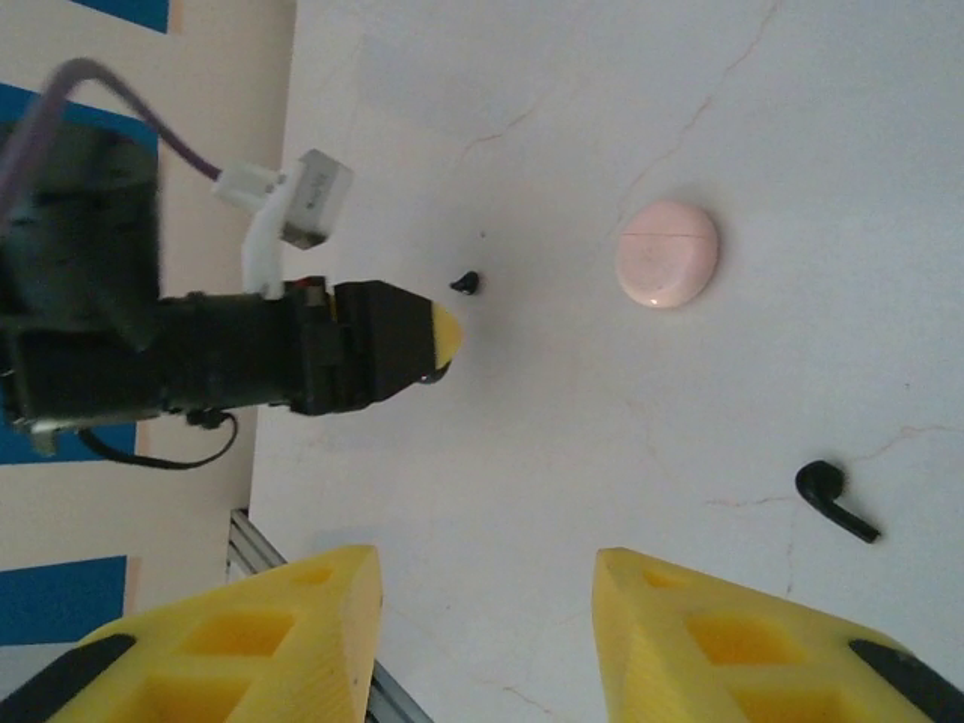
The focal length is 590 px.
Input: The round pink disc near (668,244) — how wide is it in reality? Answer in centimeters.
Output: 4.5 cm
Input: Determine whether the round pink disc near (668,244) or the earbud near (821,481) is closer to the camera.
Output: The earbud
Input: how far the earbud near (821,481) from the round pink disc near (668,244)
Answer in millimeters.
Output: 114 mm
